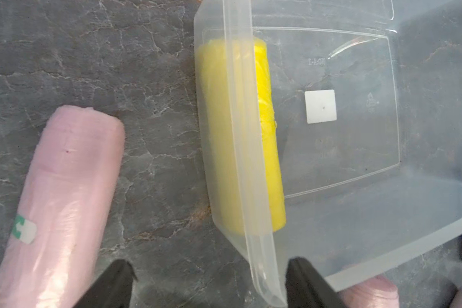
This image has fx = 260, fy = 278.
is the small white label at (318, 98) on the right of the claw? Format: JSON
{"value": true}
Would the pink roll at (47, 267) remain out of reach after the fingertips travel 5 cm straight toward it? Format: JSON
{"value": true}
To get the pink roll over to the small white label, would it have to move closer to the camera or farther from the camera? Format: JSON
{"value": "farther"}
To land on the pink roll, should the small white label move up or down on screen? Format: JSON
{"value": "down"}
